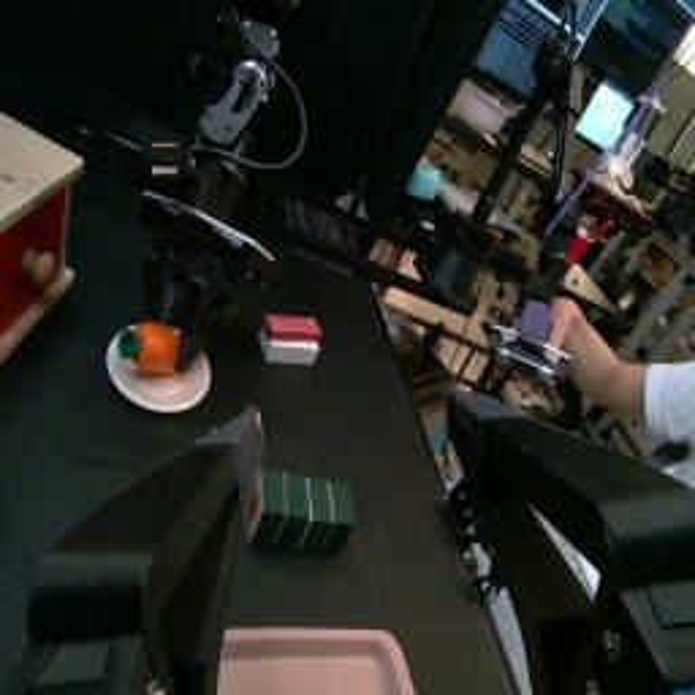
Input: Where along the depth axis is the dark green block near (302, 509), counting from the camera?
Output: 36.6 centimeters
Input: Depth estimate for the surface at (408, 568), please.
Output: 43.0 centimeters
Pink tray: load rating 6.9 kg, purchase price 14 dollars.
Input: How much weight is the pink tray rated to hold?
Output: The pink tray is rated to hold 6.9 kg.
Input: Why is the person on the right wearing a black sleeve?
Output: The sleeve is white, not black.
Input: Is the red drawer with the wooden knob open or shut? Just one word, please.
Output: Shut
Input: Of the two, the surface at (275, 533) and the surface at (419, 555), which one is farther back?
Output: The surface at (419, 555)
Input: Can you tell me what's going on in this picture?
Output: Robot grippers are working over a black table holding a white plate with an orange object, a few blocks and a pink tray, while a person's arm reaches in at the right of a cluttered lab.
